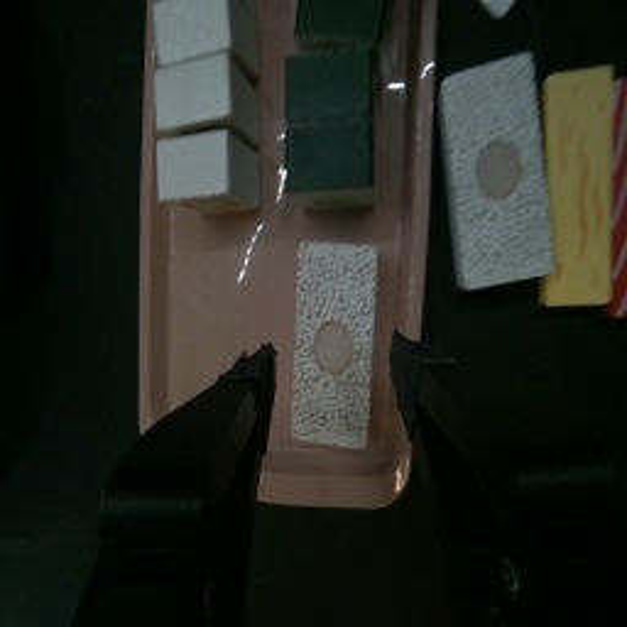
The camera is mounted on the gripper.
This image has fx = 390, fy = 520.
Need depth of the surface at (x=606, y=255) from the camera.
150 mm or so.
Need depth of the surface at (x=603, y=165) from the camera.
149 mm or so.
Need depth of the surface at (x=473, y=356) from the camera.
170 mm or so.
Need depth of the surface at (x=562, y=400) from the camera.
162 mm or so.
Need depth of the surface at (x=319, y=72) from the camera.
153 mm or so.
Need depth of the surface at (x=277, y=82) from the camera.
182 mm or so.
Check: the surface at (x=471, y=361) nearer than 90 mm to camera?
no
